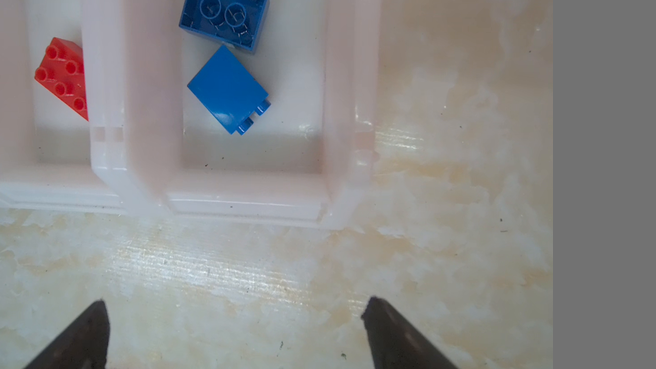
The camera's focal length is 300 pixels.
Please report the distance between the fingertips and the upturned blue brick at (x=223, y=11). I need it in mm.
About 156 mm from the upturned blue brick at (x=223, y=11).
